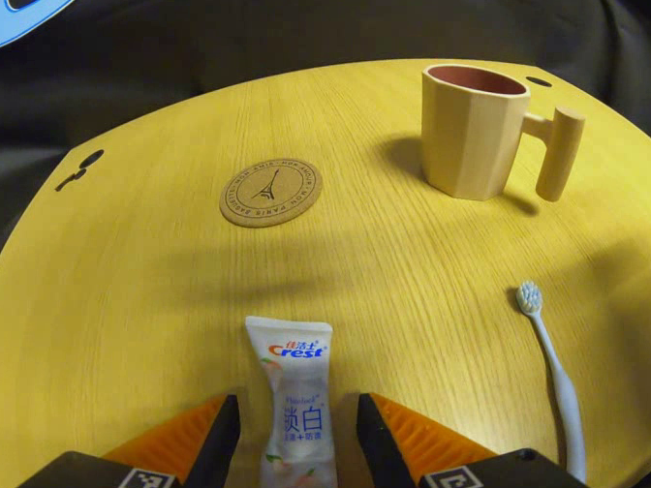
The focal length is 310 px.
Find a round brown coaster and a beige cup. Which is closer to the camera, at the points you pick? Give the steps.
Round brown coaster: at (270, 192), depth ~ 26.7 cm
Beige cup: at (477, 119), depth ~ 15.4 cm
Comparison: 15.4 < 26.7
Closer: beige cup
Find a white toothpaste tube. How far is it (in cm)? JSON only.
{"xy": [292, 345], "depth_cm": 16.2}
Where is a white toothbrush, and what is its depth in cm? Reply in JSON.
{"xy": [528, 291], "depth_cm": 15.2}
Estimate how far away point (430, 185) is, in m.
0.24
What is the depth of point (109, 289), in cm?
23.8
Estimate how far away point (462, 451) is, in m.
0.08
